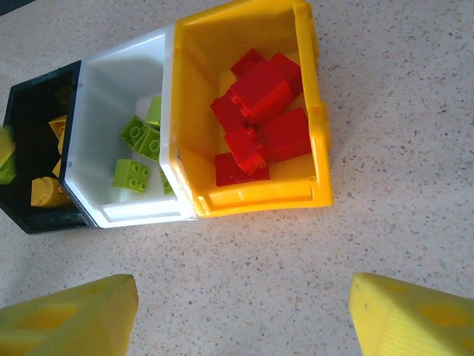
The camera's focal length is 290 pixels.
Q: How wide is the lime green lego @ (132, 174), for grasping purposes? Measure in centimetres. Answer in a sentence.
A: A gripper closing on the lime green lego @ (132, 174) needs an opening of about 3.5 cm.
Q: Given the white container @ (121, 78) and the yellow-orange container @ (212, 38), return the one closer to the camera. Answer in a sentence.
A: Between the white container @ (121, 78) and the yellow-orange container @ (212, 38), the one closer to the camera is the yellow-orange container.
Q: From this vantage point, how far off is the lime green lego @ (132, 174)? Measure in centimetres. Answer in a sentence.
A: The estimated depth of the lime green lego @ (132, 174) from the camera is 31.3 cm.
